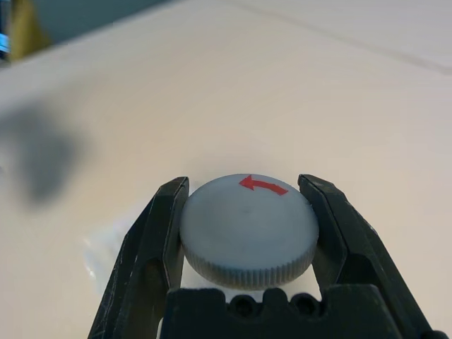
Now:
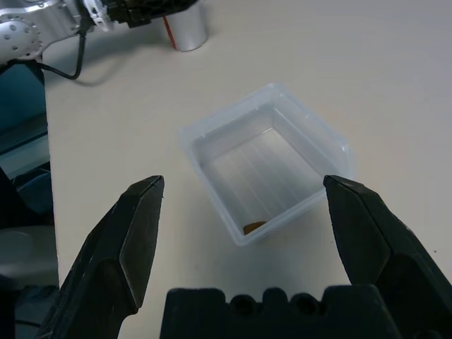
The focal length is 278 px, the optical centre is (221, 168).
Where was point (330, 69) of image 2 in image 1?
[242, 142]
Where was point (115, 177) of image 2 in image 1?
[21, 284]
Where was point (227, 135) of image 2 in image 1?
hidden
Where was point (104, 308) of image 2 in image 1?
on the gripper
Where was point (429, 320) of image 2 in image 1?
on the gripper
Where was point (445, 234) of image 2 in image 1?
hidden
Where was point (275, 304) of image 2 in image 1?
on the gripper
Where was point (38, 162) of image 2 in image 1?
out of view
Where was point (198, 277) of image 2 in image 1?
out of view
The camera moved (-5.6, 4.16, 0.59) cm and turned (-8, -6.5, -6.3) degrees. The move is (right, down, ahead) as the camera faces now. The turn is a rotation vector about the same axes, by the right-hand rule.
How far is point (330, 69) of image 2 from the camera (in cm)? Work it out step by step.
In image 1: (242, 142)
Lens distortion: small
With the camera's turn undone = (242, 142) rotated by (8, 6.5, 6.3) degrees = (280, 106)
Shift in x = 280 − 330 = -50 px
Pixels from centre = 280 − 221 = 59 px
Depth = (focal length × move right − pixels from centre × move ahead) ÷ shift = (278 × (-5.6) − 59 × 0.59) ÷ (-50) = (-1556.8 − 34.81) ÷ (-50) = -1591.61 ÷ (-50) = 31.8 cm
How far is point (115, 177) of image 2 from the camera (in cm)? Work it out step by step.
In image 1: (21, 284)
Lens distortion: small
With the camera's turn undone = (21, 284) rotated by (8, 6.5, 6.3) degrees = (64, 216)
Shift in x = 64 − 115 = -51 px
Pixels from centre = 64 − 221 = -157 px
Depth = (focal length × move right − pixels from centre × move ahead) ÷ shift = (278 × (-5.6) − (-157) × 0.59) ÷ (-51) = (-1556.8 − (-92.63)) ÷ (-51) = -1464.17 ÷ (-51) = 28.7 cm
